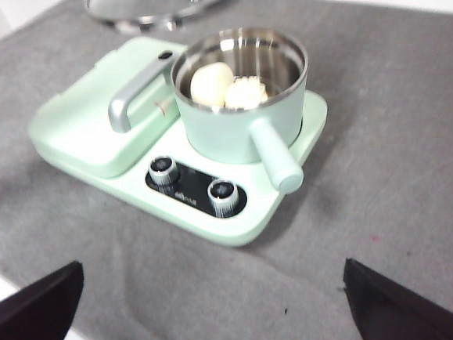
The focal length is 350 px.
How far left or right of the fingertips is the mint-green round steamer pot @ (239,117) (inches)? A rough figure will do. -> right by 1
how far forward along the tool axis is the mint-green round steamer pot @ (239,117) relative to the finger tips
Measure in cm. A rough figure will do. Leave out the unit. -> 27
